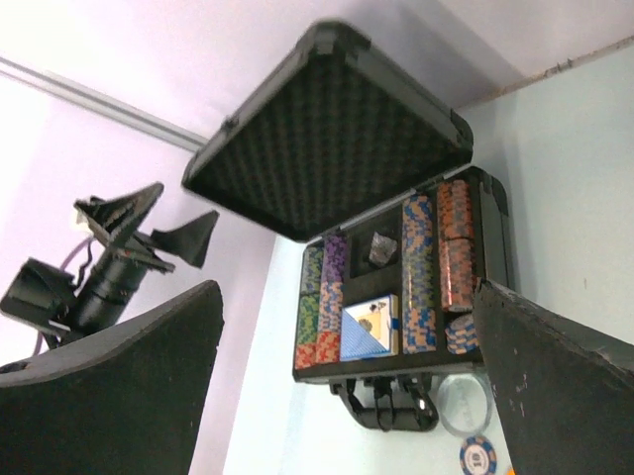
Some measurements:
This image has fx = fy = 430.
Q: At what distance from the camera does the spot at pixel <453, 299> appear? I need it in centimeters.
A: about 39.5 cm
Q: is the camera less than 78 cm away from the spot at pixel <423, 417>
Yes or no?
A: yes
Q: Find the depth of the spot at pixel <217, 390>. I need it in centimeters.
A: about 87.1 cm
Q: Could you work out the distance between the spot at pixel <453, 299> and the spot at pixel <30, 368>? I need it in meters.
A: about 0.367 m
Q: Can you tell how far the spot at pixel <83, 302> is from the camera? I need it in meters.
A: about 0.526 m
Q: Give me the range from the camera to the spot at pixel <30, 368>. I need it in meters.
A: about 0.076 m
